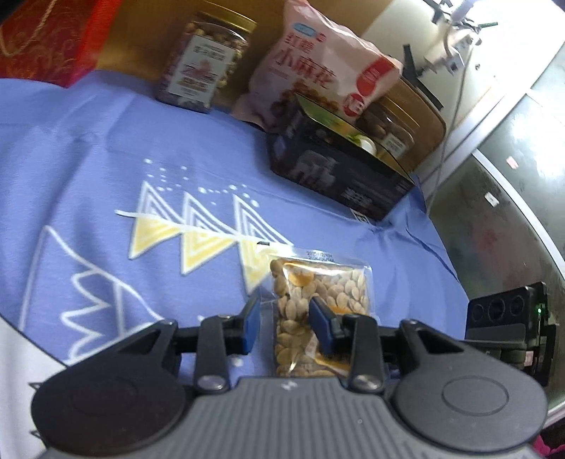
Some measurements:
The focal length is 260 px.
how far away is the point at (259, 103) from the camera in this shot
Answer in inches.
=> roughly 14.7 inches
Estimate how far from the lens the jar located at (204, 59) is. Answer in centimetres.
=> roughly 26.2 centimetres
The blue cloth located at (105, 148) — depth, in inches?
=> roughly 6.6 inches
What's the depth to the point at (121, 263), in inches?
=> roughly 5.1 inches
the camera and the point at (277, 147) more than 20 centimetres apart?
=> yes
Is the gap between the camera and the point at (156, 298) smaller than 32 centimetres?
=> yes
